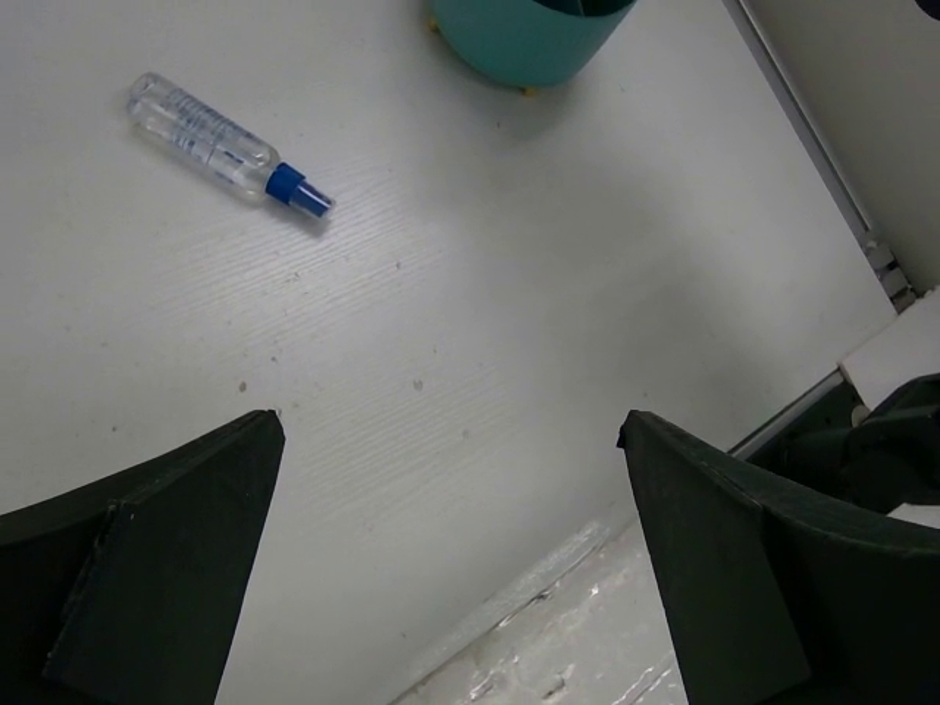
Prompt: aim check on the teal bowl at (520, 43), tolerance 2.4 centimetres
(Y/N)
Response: N

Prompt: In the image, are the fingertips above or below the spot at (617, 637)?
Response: above

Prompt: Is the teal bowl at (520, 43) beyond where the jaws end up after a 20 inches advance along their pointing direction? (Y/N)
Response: N

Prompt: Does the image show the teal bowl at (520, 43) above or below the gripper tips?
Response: above

